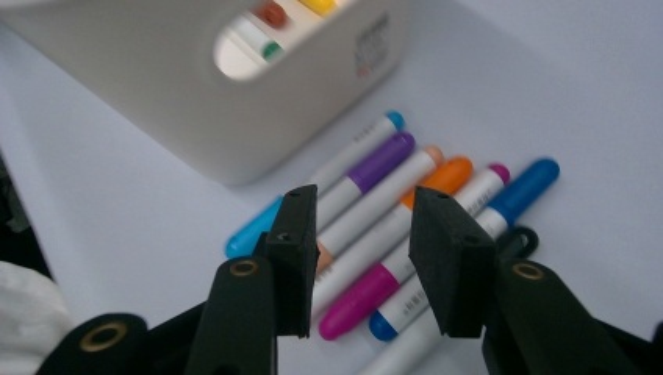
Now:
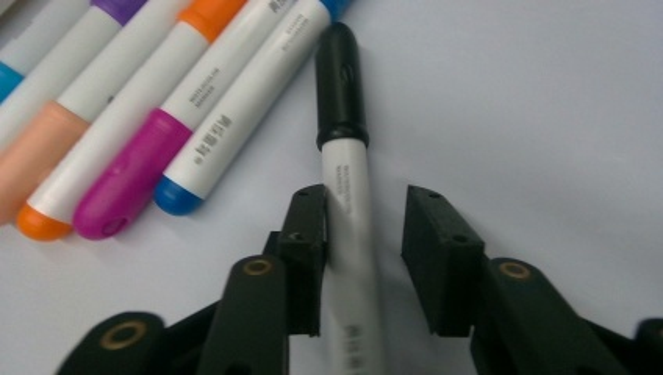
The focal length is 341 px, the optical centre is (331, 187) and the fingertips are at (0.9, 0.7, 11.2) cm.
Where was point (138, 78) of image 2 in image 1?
[369, 237]
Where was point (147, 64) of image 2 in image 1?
[375, 228]
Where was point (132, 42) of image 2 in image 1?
[367, 209]
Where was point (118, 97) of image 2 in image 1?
[353, 246]
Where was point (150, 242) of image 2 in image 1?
[355, 350]
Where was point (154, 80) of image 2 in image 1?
[378, 241]
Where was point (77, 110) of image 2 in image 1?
[328, 247]
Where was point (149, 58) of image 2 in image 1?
[375, 221]
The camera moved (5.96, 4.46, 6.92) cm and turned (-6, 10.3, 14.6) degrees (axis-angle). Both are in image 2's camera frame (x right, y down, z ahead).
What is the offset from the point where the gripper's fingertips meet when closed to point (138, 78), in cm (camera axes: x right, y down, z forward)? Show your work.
Match in image 1: (369, 237)
Lens distortion: small
With the camera's turn undone = (369, 237) rotated by (6, -10.3, -14.6) degrees = (315, 198)
Disparity in x = 315 - 138 = 177 px
Pixels from centre = 315 - 331 = -16 px
Depth = (focal length · move right - pixels from centre · move ahead) / disparity = (341 · 5.96 - (-16) · 6.92) / 177 = (2032.36 - (-110.72)) / 177 = 2143.08 / 177 = 12.1 cm
Right of the camera = (x - centre x) · depth / focal length = (138 - 331) · 12.1 / 341 = -6.8 cm
Down from the camera = (y - centre y) · depth / focal length = (78 - 187) · 12.1 / 341 = -3.9 cm
From the fingertips = (right, down, depth) - fingertips = (-6.8, -3.9, 12.1) - (0.9, 0.7, 11.2) = (-7.7, -4.6, 0.9) cm
Would the fingertips close on that exact spot? no
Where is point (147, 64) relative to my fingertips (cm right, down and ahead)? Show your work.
Match in image 1: (375, 228)
Lens distortion: small
With the camera's turn undone = (375, 228) rotated by (6, -10.3, -14.6) degrees = (318, 188)
Disparity in x = 318 - 147 = 171 px
Pixels from centre = 318 - 331 = -13 px
Depth = (focal length · move right - pixels from centre · move ahead) / disparity = (341 · 5.96 - (-13) · 6.92) / 171 = (2032.36 - (-89.96)) / 171 = 2122.32 / 171 = 12.4 cm
Right of the camera = (x - centre x) · depth / focal length = (147 - 331) · 12.4 / 341 = -6.7 cm
Down from the camera = (y - centre y) · depth / focal length = (64 - 187) · 12.4 / 341 = -4.5 cm
From the fingertips = (right, down, depth) - fingertips = (-6.7, -4.5, 12.4) - (0.9, 0.7, 11.2) = (-7.6, -5.2, 1.2) cm
Would the fingertips close on that exact spot? no
